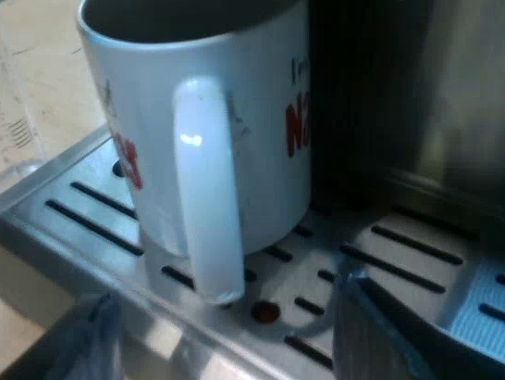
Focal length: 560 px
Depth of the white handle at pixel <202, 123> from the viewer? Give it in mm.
158
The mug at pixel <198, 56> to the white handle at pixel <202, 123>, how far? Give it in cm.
2.3
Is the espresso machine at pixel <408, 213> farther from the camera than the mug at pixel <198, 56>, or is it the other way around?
espresso machine
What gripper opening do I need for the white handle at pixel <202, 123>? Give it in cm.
1.6
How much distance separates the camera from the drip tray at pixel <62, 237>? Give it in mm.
253
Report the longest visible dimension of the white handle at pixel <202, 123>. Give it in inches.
2.9
